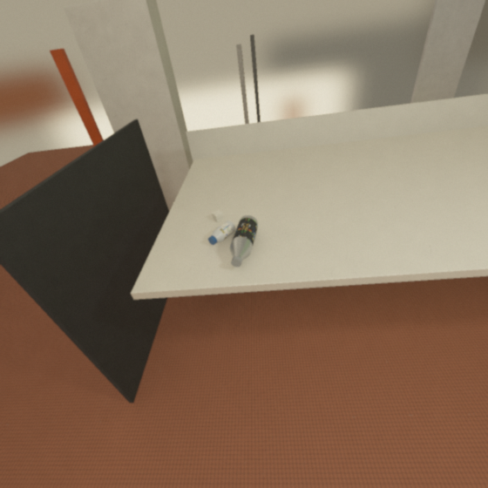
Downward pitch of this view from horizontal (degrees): 37
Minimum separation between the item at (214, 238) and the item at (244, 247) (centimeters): 1.3
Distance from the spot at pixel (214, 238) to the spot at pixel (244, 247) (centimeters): 13.3
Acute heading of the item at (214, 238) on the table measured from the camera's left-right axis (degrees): 52
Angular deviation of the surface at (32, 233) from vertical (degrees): 0
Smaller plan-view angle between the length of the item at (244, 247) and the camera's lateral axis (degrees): 79
